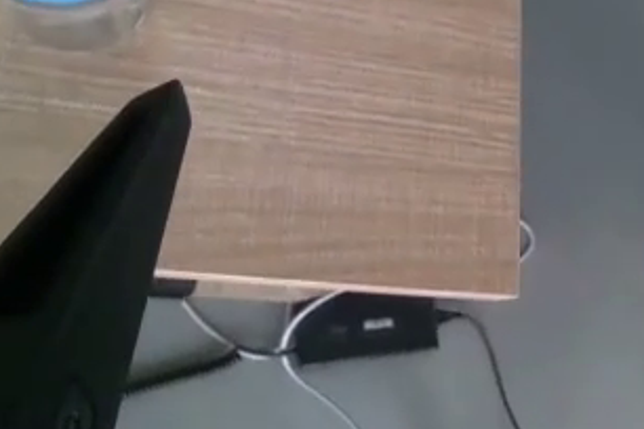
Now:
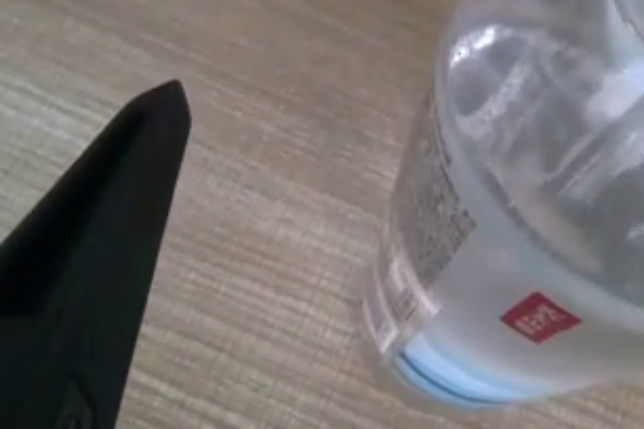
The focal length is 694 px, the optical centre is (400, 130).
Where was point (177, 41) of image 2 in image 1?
out of view
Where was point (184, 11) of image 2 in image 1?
out of view
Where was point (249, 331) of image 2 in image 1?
out of view
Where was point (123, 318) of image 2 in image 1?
on the gripper
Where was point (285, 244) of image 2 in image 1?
out of view
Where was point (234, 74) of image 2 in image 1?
out of view
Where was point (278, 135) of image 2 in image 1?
out of view
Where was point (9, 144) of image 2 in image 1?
out of view
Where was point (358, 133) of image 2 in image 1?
out of view
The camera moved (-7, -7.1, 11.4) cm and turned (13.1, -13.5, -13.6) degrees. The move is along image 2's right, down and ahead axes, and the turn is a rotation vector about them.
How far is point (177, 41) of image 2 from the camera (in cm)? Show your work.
Same point in image 1: out of view, so can't triangulate
Depth ~ 24.1 cm
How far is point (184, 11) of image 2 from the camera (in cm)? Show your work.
Same point in image 1: out of view, so can't triangulate
Depth ~ 24.6 cm
